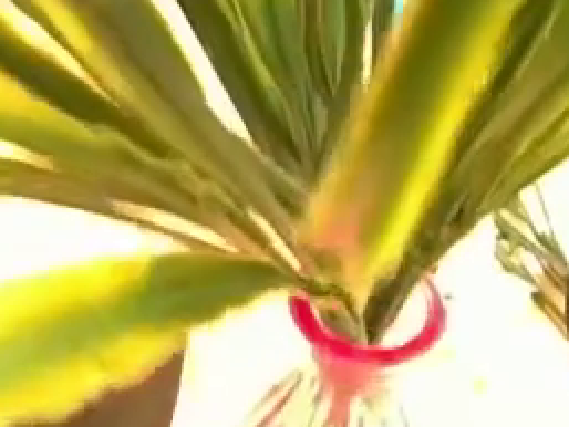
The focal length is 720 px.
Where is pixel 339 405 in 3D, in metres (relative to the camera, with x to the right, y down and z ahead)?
(0.014, 0.047, 0.179)

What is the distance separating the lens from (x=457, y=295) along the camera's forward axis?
33.1 cm

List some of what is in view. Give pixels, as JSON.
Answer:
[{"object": "green stems", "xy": [355, 116]}]

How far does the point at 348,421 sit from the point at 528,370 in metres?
0.149

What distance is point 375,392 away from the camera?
0.567 ft

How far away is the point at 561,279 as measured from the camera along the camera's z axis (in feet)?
1.080

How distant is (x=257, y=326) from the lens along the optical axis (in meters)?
0.307

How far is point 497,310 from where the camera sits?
0.326 meters

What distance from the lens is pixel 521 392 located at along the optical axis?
292mm

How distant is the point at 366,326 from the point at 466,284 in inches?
7.58

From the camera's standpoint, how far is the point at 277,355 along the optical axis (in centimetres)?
29.6

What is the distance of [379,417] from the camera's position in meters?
0.181

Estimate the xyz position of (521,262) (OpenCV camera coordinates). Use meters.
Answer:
(0.117, 0.024, 0.348)
